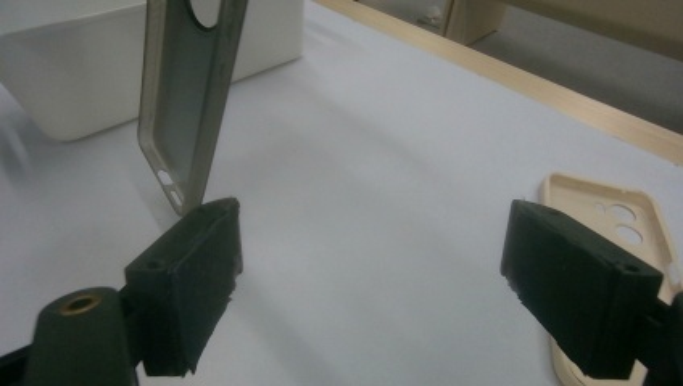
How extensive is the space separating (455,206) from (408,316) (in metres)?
0.096

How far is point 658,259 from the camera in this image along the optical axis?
235 mm

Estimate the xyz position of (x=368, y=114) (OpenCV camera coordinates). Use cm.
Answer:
(2.6, -7.5, 33.8)

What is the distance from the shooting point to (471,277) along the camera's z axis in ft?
0.737

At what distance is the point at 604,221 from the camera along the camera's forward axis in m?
0.257

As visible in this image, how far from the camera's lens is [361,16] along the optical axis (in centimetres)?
55.4

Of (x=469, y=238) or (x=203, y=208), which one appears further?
(x=469, y=238)

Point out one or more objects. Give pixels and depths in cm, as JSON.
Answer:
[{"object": "dark case", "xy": [190, 103], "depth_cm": 17.7}, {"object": "white box", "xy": [73, 76], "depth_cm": 26.4}]

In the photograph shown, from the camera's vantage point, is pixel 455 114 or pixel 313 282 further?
pixel 455 114

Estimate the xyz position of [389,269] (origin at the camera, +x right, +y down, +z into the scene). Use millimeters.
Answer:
(31, 50, 227)

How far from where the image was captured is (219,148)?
0.298 meters

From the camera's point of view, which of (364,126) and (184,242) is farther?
(364,126)

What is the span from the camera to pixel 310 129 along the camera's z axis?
320 millimetres

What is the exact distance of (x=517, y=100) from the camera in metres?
0.364

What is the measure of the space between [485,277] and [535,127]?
184 millimetres

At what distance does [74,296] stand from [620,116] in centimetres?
49.4

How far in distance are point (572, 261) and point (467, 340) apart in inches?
5.74

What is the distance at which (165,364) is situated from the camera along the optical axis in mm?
67
